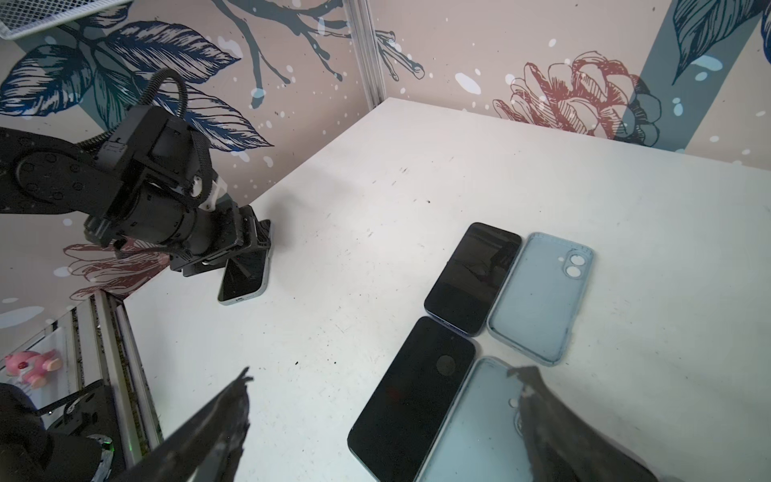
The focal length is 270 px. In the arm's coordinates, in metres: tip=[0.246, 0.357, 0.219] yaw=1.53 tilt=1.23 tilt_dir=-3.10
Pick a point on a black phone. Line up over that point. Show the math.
Black phone: pixel (397, 425)
Spot straight below the gripper: (434, 462)
Error right in the picture ~ -0.031 m
Error up in the picture ~ 0.027 m
Picture right, in the arm's axes = (cos(yaw), sin(yaw)) = (cos(1.53), sin(1.53)) = (0.041, 0.999)
Picture up, in the arm's axes = (-sin(yaw), cos(yaw)) = (-0.999, 0.041)
Move = error right * picture right + error up * picture up = -0.031 * (0.041, 0.999) + 0.027 * (-0.999, 0.041) = (-0.028, -0.030) m
New position = tip + move = (0.246, 0.357) + (-0.028, -0.030) = (0.218, 0.327) m
Length of the move = sqrt((-0.028)**2 + (-0.030)**2) = 0.041 m
Lined up before the move (within 0.02 m)? 0.041 >= 0.02, so no
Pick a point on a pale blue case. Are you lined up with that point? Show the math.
Pale blue case: pixel (534, 312)
Spot straight below the gripper: (434, 462)
Error right in the picture ~ 0.127 m
Error up in the picture ~ 0.121 m
Picture right, in the arm's axes = (cos(yaw), sin(yaw)) = (cos(1.53), sin(1.53)) = (0.041, 0.999)
Picture up, in the arm's axes = (-sin(yaw), cos(yaw)) = (-0.999, 0.041)
Move = error right * picture right + error up * picture up = 0.127 * (0.041, 0.999) + 0.121 * (-0.999, 0.041) = (-0.116, 0.132) m
New position = tip + move = (0.246, 0.357) + (-0.116, 0.132) = (0.130, 0.489) m
Length of the move = sqrt((-0.116)**2 + 0.132**2) = 0.176 m
Lined up (within 0.02 m)? 0.176 >= 0.02, so no
